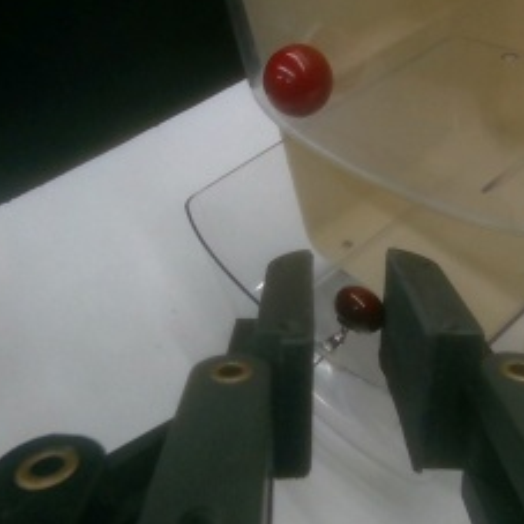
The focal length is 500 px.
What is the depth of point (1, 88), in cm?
35.0
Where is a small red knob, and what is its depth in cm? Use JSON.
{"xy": [296, 70], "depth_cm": 11.7}
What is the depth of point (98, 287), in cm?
28.3
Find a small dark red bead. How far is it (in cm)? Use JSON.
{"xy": [356, 301], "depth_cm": 8.6}
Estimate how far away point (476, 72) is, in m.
0.10
